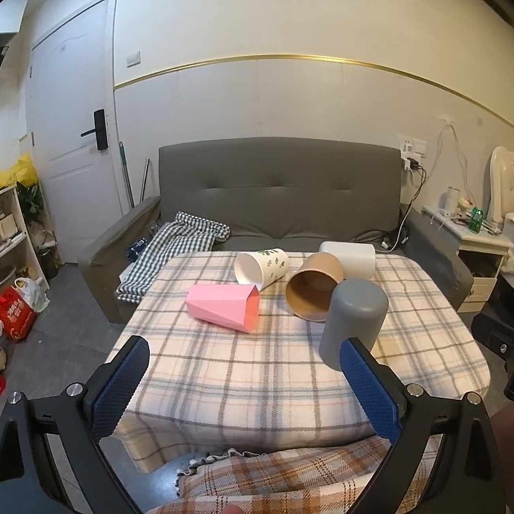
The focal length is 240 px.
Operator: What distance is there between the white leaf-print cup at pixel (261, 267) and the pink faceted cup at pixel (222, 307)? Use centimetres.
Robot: 10.0 centimetres.
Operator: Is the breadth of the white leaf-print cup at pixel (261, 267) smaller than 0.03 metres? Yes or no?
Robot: No.
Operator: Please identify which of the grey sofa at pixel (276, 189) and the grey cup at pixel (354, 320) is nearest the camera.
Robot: The grey cup.
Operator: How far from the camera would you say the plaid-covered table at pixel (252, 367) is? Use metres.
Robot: 0.287 metres.
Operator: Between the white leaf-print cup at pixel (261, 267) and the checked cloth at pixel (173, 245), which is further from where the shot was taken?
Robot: The checked cloth.
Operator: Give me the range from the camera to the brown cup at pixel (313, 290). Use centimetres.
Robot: 41.2 centimetres.
